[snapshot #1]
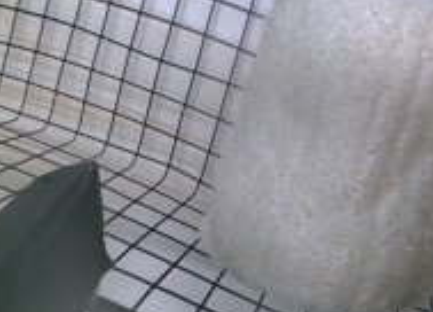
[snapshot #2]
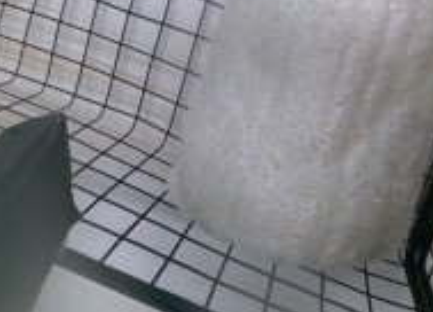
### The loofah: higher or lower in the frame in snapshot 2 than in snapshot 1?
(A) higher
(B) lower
A

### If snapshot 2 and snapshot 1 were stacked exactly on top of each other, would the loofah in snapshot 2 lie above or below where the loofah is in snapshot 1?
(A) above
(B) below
A

